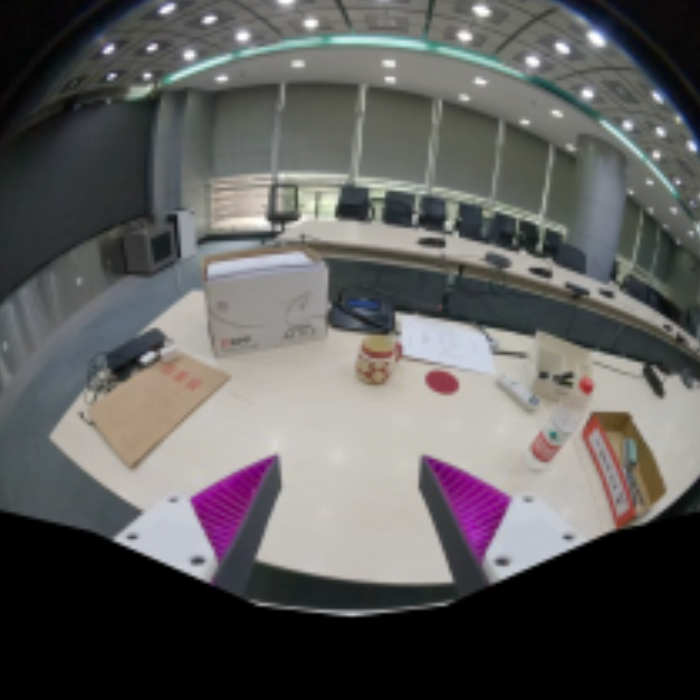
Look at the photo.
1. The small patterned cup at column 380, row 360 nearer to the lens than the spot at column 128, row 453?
No.
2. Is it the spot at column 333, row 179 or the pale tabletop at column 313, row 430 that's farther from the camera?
The spot at column 333, row 179.
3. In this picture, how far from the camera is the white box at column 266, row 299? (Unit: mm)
About 685 millimetres.
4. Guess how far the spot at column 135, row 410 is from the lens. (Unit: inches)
About 20.4 inches.
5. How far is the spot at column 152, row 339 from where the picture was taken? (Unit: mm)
About 693 millimetres.
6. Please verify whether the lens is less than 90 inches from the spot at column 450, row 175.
No.
